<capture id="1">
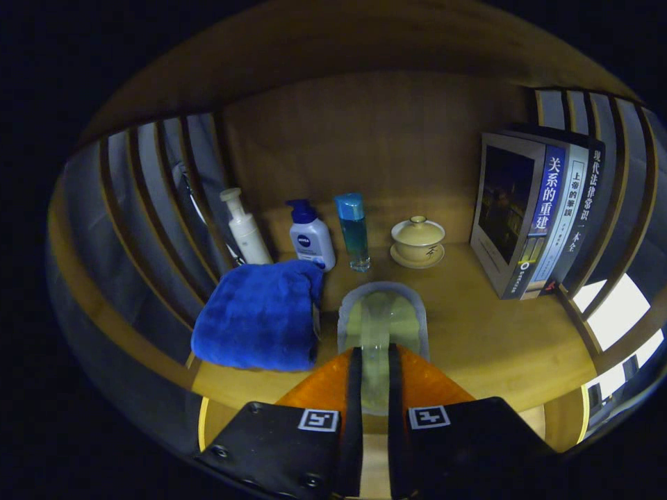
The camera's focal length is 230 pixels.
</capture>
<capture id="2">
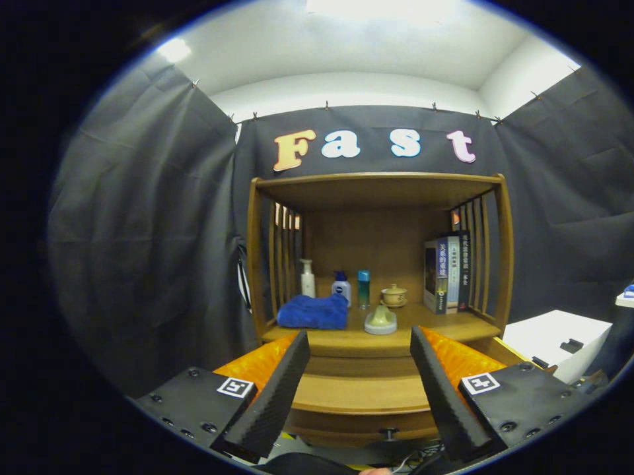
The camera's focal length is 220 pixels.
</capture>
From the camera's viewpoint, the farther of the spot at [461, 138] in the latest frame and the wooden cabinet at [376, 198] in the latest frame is the spot at [461, 138] in the latest frame.
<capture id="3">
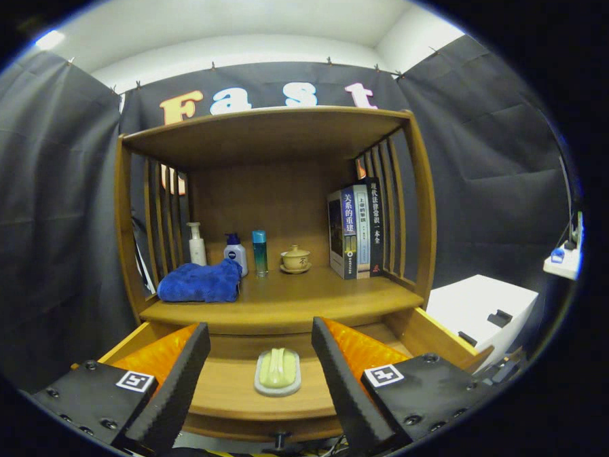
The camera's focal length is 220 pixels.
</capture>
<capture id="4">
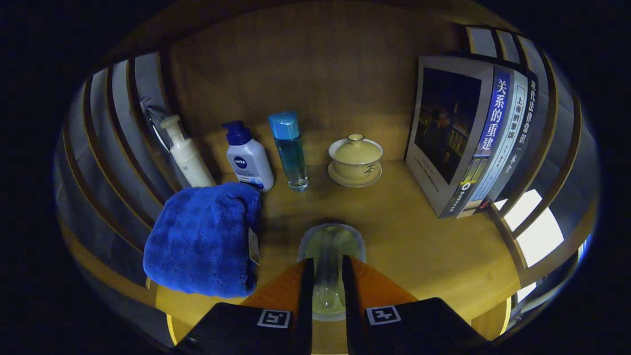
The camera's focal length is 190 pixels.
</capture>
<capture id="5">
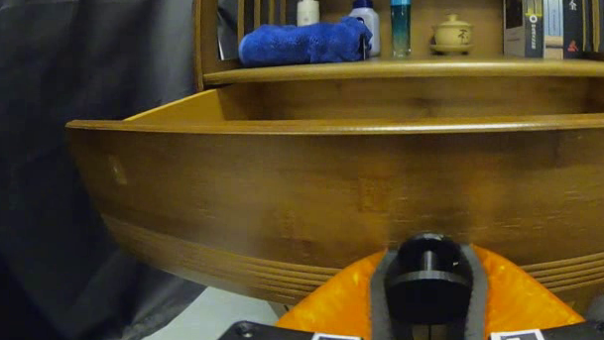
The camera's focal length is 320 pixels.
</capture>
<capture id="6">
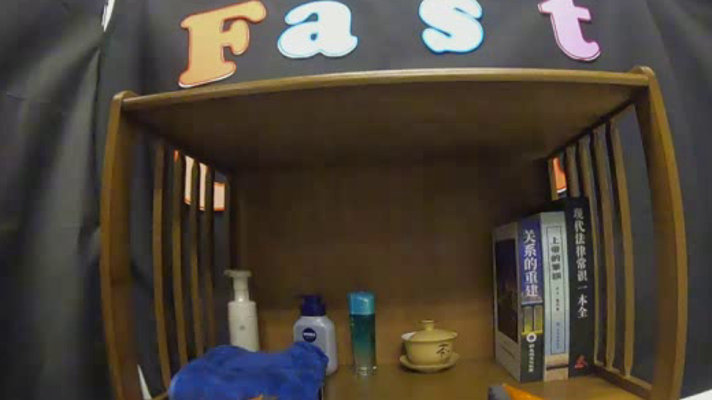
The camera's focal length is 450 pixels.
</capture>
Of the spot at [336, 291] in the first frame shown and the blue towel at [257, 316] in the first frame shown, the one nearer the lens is the blue towel at [257, 316] in the first frame shown.
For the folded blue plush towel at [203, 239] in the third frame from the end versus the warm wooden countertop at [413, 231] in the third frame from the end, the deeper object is the warm wooden countertop.
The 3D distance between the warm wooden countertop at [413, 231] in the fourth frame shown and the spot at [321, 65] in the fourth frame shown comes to 0.319 metres.
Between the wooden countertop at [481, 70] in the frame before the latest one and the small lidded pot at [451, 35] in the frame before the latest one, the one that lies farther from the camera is the small lidded pot.
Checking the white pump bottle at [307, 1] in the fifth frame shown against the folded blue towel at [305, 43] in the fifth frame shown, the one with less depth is the folded blue towel.
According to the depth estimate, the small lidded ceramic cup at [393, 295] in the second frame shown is 0.654 metres from the camera.
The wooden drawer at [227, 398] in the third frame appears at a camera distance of 0.232 metres.
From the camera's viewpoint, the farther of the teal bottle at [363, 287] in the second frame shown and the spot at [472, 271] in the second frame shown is the teal bottle at [363, 287] in the second frame shown.
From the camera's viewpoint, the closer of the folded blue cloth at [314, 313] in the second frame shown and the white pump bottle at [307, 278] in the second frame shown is the folded blue cloth.
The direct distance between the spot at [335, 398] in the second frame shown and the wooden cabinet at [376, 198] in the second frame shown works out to 0.593 metres.
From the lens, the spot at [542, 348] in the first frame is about 0.168 metres away.
